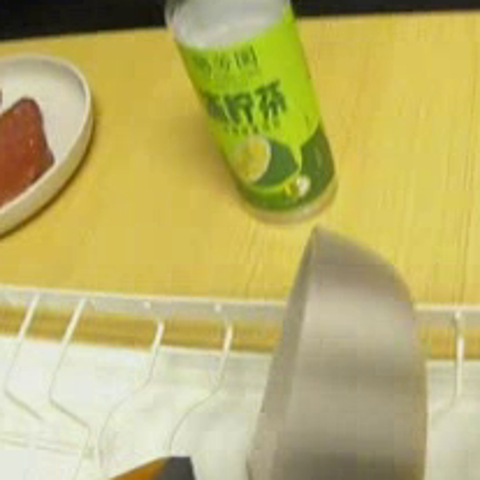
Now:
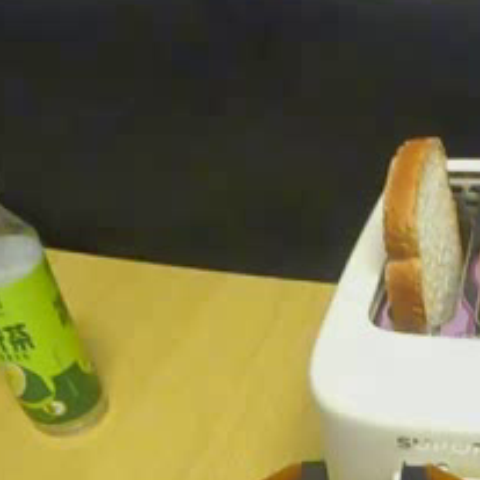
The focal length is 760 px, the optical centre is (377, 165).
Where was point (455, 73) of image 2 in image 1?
out of view
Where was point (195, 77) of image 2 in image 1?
out of view
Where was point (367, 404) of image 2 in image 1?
out of view
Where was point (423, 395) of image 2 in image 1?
out of view
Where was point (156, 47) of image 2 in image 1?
out of view
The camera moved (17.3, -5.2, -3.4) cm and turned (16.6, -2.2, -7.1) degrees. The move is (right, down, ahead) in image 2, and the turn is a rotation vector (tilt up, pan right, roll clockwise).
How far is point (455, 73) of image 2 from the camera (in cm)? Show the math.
Same point in image 1: out of view, so can't triangulate
Depth ≈ 57.5 cm
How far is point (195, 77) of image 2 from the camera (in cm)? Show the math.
Same point in image 1: out of view, so can't triangulate
Depth ≈ 60.8 cm
